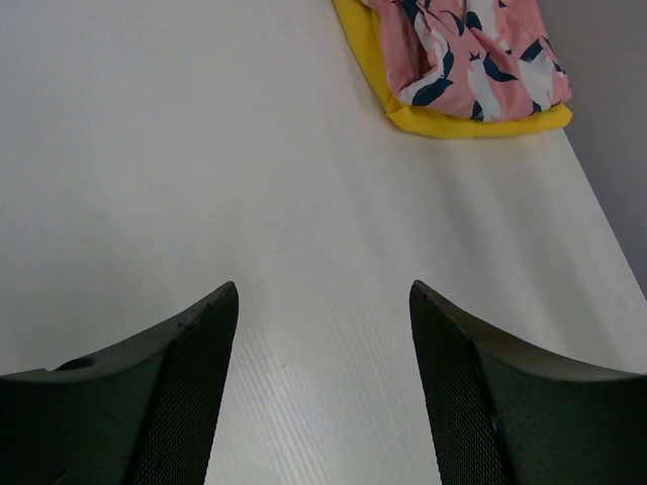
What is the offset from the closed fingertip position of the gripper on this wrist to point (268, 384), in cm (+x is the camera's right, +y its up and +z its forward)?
(-3.9, -8.1, 11.3)

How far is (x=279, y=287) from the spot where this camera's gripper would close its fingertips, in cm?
14.5

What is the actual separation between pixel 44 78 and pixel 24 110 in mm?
28

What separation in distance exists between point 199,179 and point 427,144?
240 mm

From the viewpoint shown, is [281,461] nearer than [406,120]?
Yes

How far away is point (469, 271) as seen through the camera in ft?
1.261

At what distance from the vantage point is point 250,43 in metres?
0.346

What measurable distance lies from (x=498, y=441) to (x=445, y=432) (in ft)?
0.123

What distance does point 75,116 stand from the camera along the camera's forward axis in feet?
0.851

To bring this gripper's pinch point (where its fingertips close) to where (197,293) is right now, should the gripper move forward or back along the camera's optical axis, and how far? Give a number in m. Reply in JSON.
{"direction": "forward", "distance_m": 0.111}

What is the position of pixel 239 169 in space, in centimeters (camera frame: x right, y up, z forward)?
(-6.9, 5.1, 30.4)

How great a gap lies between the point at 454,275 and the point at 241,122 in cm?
23.3

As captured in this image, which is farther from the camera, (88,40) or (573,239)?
(573,239)

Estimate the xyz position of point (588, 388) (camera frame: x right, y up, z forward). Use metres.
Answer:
(0.033, -0.019, 0.049)

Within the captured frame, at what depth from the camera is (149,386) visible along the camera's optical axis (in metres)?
0.076

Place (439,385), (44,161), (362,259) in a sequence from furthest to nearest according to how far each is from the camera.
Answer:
1. (362,259)
2. (44,161)
3. (439,385)

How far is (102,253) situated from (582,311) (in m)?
0.484

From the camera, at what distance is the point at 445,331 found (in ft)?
0.350

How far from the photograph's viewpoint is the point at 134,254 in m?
0.251

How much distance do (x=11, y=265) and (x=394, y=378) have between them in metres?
0.262

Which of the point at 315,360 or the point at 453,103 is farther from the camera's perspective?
the point at 453,103

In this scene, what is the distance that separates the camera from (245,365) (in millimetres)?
259

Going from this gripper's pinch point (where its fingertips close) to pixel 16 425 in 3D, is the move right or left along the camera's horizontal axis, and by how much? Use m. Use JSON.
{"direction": "left", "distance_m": 0.037}

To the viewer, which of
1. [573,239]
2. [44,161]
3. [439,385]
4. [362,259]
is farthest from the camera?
[573,239]

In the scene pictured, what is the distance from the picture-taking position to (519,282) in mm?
414

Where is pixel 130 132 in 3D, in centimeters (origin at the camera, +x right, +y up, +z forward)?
(-13.7, 7.1, 27.4)

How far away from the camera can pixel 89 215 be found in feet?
0.805
